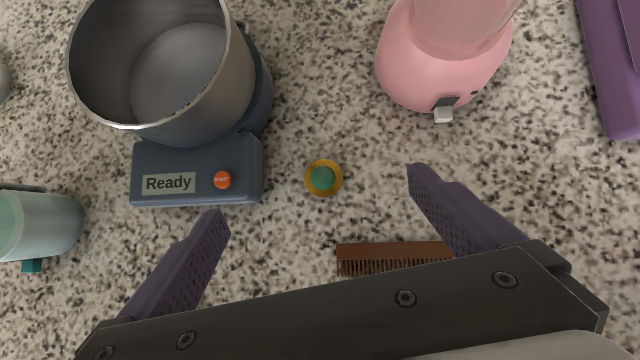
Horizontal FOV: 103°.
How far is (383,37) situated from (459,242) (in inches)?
9.08

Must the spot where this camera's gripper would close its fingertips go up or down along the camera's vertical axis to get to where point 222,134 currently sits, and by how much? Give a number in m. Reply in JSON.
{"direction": "up", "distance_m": 0.061}

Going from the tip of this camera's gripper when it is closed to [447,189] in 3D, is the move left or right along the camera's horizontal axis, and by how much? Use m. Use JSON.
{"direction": "right", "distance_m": 0.058}

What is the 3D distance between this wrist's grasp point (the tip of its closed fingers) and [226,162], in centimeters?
15.0

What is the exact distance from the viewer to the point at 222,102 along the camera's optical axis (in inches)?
9.07

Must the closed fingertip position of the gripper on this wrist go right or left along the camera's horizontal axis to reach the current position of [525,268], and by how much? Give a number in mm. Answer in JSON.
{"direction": "right", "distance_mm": 47}

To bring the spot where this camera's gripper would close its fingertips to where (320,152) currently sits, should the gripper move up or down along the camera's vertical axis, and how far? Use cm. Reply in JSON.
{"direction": "up", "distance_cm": 4.4}

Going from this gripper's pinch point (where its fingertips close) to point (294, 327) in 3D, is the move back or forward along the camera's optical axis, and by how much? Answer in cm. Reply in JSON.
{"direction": "back", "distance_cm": 9.7}

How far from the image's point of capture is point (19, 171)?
340 millimetres

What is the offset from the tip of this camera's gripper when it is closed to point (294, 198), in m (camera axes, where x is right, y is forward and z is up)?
(-0.026, 0.140, -0.009)

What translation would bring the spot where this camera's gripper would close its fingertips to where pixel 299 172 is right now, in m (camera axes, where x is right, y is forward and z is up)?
(-0.020, 0.144, 0.021)

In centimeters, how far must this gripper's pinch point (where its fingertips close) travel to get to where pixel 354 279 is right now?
9.1

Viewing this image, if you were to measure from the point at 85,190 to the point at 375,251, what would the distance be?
0.366 m

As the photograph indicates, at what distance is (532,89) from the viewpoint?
28.0cm

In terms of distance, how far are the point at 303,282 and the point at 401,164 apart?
0.168 metres

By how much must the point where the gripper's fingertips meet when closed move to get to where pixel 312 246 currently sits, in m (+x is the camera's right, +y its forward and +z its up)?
(-0.005, 0.129, -0.061)

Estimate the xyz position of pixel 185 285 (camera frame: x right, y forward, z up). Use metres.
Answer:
(-0.057, 0.107, -0.044)

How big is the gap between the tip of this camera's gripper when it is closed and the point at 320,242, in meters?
0.141

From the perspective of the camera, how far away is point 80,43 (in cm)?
23.7

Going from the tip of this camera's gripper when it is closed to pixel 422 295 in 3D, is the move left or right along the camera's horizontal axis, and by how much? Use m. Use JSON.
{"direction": "right", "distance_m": 0.025}
